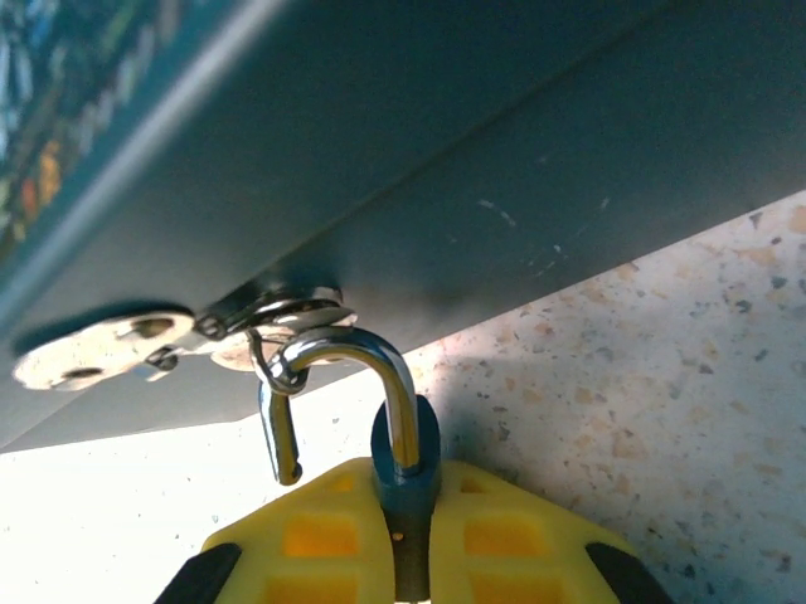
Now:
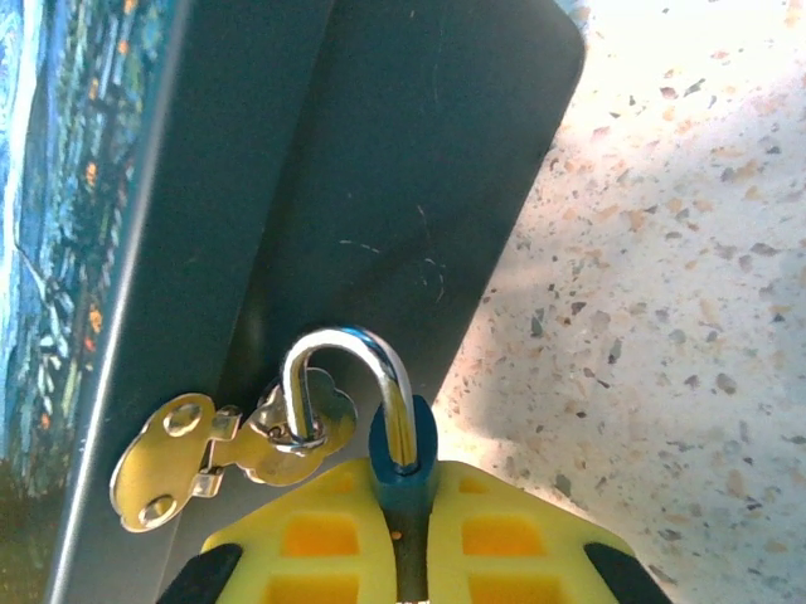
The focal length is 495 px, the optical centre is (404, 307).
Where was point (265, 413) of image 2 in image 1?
moved
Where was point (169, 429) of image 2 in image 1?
moved
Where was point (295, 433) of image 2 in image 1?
moved
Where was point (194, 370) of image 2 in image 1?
moved
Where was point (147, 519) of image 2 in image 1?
moved
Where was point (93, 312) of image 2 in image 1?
moved
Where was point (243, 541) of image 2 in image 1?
on the gripper
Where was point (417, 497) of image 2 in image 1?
on the gripper
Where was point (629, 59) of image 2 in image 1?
out of view
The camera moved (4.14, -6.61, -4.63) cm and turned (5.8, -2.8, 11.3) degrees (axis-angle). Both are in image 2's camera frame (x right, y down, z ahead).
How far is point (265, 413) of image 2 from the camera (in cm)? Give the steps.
In image 1: it moved, so can't triangulate
Depth by eye ≈ 7.4 cm
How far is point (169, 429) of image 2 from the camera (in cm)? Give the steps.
In image 1: it moved, so can't triangulate
Depth by eye ≈ 6.3 cm
